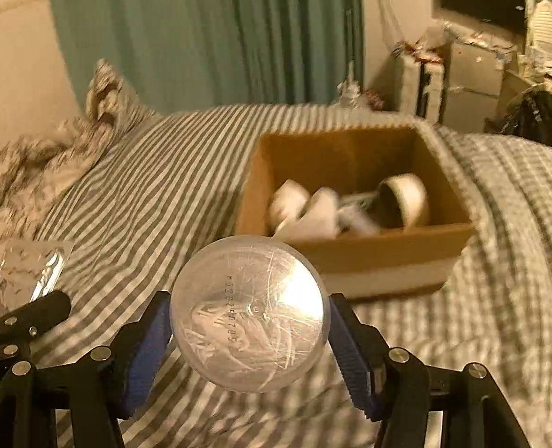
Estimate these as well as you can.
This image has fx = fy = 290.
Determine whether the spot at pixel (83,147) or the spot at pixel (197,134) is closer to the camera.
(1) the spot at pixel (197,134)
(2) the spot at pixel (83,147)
(2)

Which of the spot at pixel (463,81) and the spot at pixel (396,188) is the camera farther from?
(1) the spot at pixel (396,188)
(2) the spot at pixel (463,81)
(2)

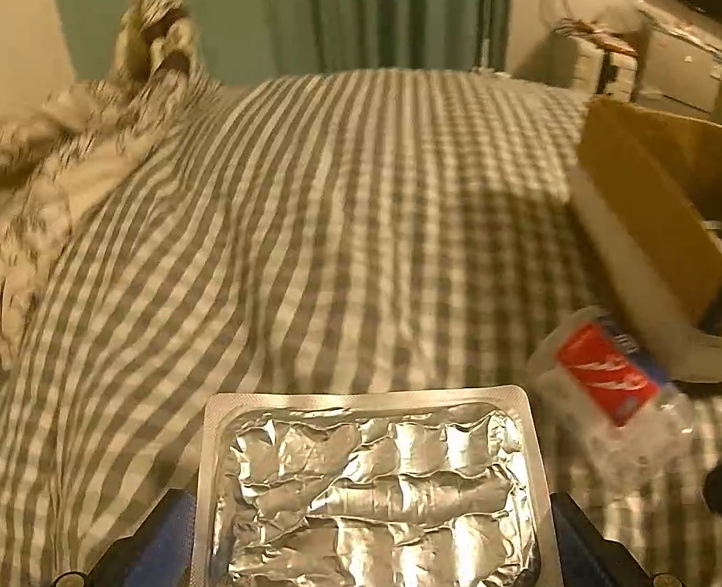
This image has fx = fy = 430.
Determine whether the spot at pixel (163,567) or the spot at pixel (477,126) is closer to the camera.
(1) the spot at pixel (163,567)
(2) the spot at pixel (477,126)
(1)

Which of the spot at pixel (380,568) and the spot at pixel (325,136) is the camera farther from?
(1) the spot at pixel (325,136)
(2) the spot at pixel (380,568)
(1)

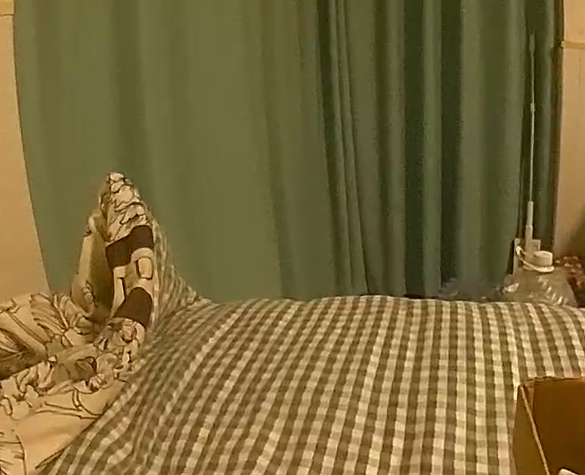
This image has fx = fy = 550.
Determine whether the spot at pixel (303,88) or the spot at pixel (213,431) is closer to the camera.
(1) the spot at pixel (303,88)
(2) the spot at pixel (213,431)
(2)

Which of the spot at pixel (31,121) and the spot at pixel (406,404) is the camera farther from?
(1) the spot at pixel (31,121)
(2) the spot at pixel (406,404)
(1)

